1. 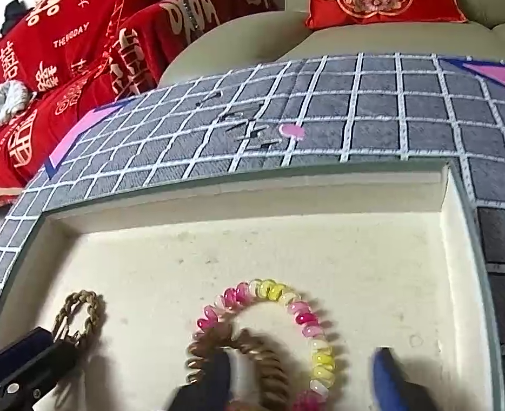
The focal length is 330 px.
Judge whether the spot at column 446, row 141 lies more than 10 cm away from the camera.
yes
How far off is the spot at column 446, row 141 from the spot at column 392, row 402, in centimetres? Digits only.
18
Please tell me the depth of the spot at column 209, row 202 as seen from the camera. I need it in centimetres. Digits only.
19
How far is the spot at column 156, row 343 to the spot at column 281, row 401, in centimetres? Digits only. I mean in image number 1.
8
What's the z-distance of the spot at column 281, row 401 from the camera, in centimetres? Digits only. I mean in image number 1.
11
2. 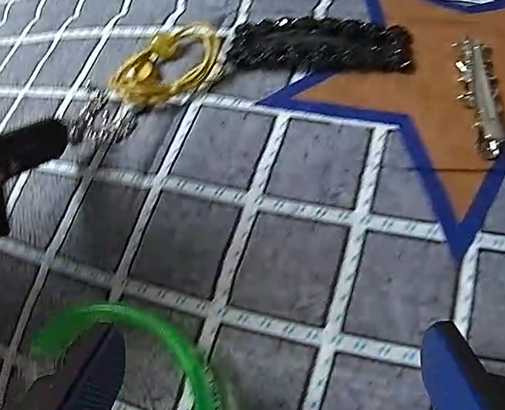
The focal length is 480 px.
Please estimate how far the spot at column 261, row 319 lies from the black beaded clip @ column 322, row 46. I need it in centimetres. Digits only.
12
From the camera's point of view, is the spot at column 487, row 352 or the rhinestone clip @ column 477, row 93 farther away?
rhinestone clip @ column 477, row 93
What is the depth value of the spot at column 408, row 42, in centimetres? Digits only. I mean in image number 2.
19
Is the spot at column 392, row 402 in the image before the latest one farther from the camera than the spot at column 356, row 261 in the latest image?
no
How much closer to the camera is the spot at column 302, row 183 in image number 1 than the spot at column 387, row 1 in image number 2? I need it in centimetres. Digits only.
4
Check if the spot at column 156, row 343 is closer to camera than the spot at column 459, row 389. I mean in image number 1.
no
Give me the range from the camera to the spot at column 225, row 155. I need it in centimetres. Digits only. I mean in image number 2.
19
